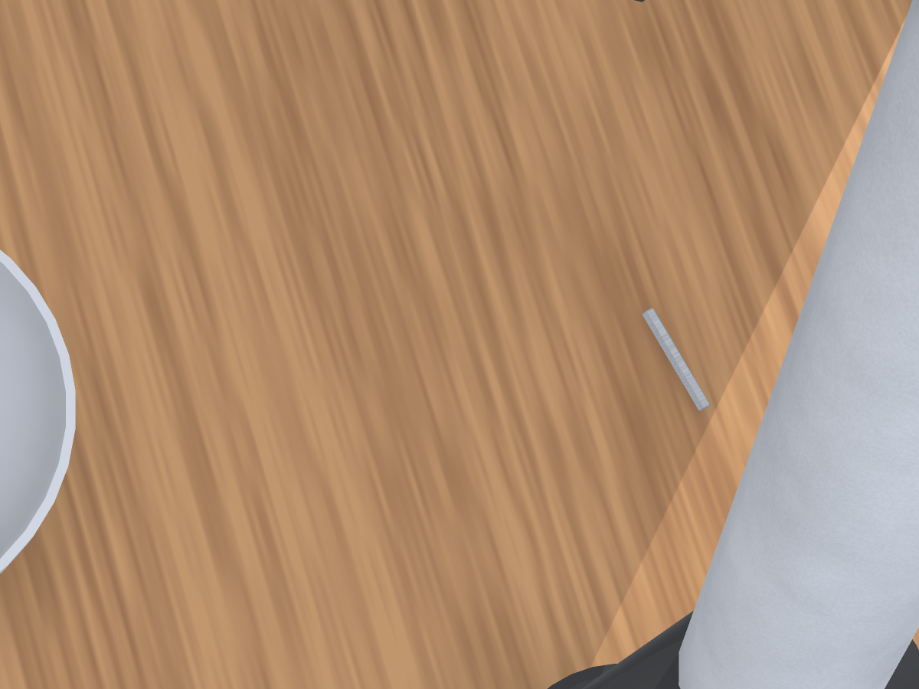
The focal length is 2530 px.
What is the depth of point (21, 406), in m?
0.82
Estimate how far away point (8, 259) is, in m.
0.80
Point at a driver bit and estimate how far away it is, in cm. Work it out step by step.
Location: (676, 359)
Edge pixels: (647, 310), (705, 408)
Size in the image = sqrt((705 - 647)^2 + (408 - 310)^2) = 114 px
Actual size ≈ 4.0 cm
Depth = focal length * actual size / size in the image = 2530 * 4.0 / 114 = 88.8 cm
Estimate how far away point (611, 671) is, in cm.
67.2
